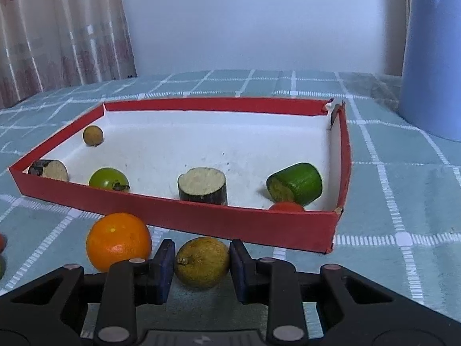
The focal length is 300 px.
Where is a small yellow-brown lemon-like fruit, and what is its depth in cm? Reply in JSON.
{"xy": [202, 262], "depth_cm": 13.9}
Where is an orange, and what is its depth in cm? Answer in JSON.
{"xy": [118, 241], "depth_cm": 17.3}
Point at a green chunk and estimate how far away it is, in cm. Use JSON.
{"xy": [295, 183], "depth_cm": 20.0}
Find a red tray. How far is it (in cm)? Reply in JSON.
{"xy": [165, 217], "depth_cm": 20.5}
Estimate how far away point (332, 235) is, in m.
0.168
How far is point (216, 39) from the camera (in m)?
1.104
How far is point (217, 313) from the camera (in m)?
0.154
